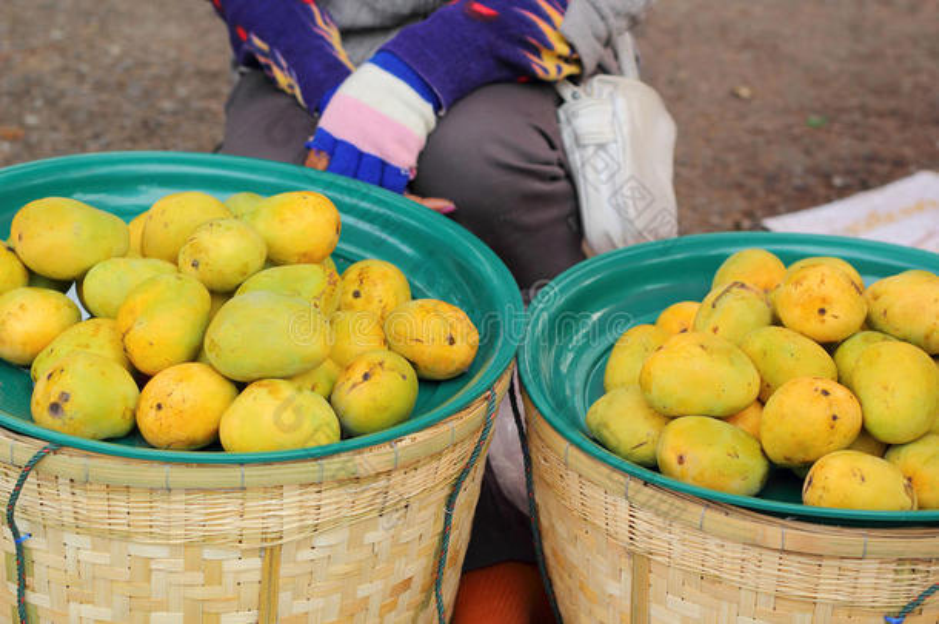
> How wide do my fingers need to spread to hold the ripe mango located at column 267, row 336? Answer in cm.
About 7 centimetres across.
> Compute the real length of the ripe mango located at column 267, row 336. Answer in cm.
My estimate is 10 centimetres.
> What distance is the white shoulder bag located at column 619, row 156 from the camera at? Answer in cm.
Approximately 174 centimetres.
